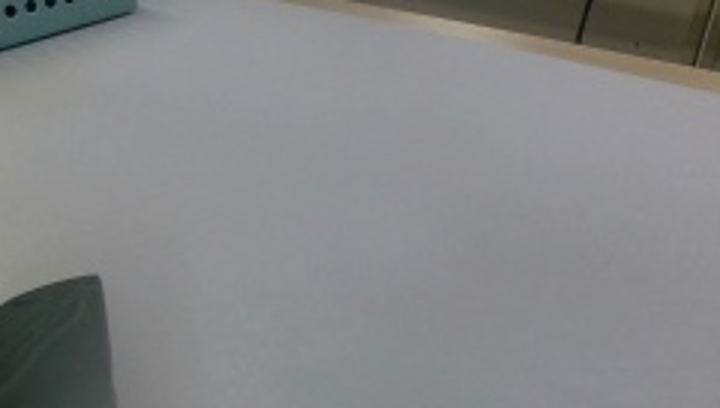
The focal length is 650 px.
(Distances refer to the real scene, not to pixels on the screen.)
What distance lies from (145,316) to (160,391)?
36mm

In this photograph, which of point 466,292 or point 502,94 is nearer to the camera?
point 466,292

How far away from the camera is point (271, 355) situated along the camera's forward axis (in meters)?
0.205

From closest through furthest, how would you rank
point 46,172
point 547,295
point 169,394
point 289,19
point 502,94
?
1. point 169,394
2. point 547,295
3. point 46,172
4. point 502,94
5. point 289,19

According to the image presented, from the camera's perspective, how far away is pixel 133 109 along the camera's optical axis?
36.8 centimetres

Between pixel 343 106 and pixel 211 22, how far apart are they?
0.190 m

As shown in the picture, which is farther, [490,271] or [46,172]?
[46,172]

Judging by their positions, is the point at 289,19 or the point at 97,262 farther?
the point at 289,19

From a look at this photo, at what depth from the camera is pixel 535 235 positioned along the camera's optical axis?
0.263 meters

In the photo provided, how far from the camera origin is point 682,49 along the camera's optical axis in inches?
56.22

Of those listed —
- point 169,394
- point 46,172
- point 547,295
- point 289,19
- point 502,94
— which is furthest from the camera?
point 289,19

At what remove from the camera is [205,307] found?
0.737 feet

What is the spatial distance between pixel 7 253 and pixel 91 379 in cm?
19.4

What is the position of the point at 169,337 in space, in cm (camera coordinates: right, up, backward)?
(-6.3, -4.4, -21.2)

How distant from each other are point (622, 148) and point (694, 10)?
4.121 ft

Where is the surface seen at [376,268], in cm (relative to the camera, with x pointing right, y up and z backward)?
(0.6, -2.4, -24.4)

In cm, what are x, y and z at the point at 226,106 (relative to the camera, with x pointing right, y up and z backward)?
(-7.5, 5.4, -37.2)

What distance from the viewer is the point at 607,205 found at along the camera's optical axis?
284mm

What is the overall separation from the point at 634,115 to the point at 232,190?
0.225 meters

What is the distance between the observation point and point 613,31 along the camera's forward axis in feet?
4.864

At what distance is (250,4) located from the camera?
55.2 centimetres

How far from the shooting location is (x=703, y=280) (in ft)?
0.783

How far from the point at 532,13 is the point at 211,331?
1.485 m
